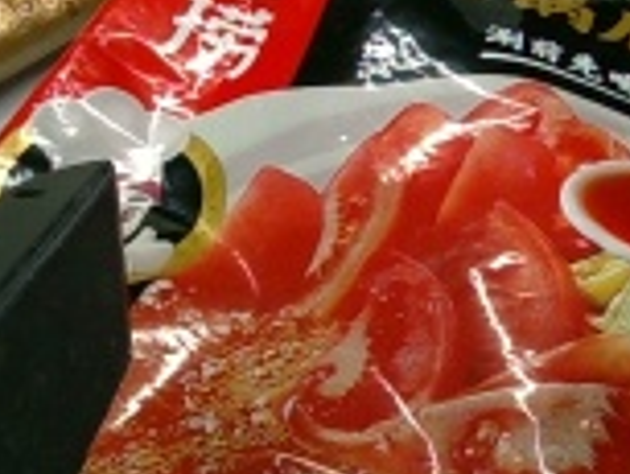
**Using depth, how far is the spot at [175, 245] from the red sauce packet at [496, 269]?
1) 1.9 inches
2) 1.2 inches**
1) 1.9 inches

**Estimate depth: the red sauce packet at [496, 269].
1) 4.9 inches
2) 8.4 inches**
1) 4.9 inches

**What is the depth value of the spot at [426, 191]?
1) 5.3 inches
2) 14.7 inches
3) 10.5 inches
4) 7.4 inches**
1) 5.3 inches

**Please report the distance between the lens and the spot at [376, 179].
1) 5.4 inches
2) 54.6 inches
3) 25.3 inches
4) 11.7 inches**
1) 5.4 inches

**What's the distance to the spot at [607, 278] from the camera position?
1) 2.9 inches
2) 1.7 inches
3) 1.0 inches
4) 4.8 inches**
4) 4.8 inches

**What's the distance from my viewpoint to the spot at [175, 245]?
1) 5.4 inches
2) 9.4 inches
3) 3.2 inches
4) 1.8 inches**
1) 5.4 inches

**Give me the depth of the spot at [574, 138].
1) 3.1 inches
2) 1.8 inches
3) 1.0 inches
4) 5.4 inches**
4) 5.4 inches

